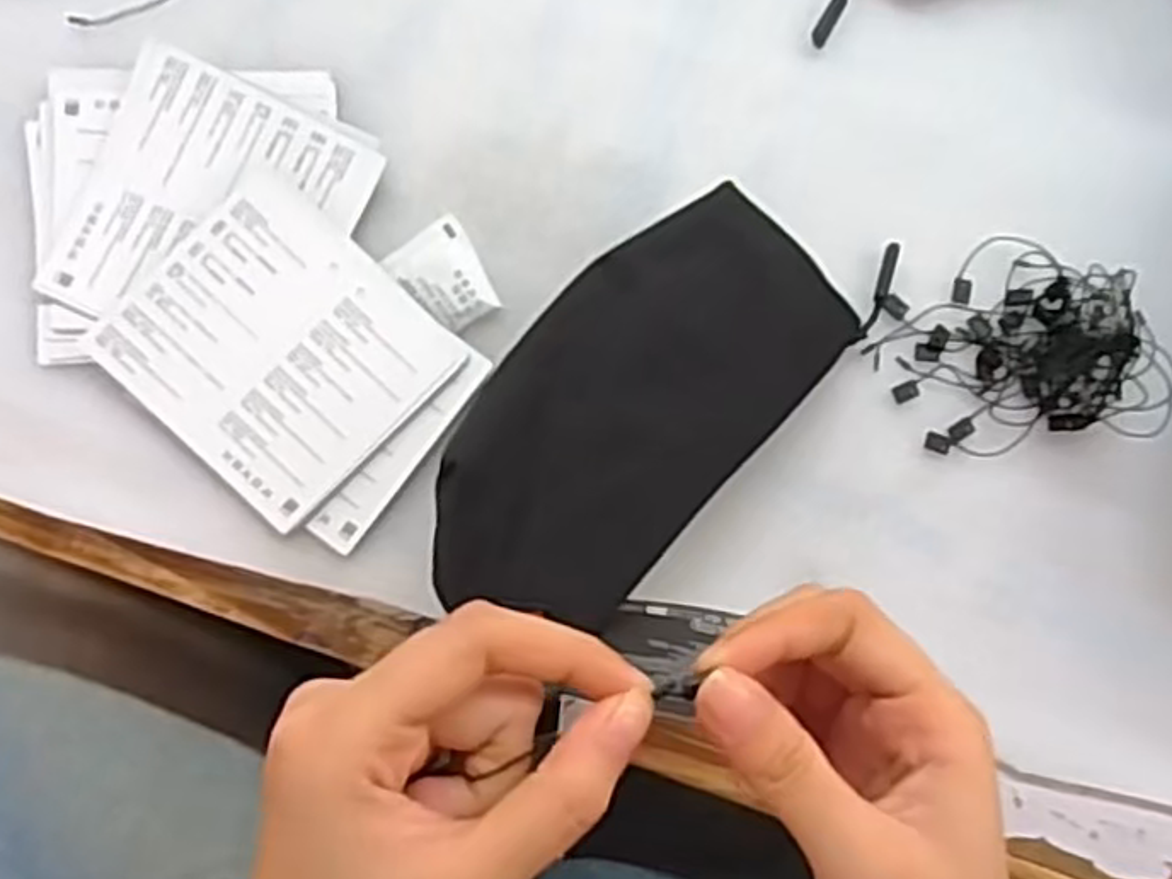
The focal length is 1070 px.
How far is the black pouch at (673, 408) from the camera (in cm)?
37.3
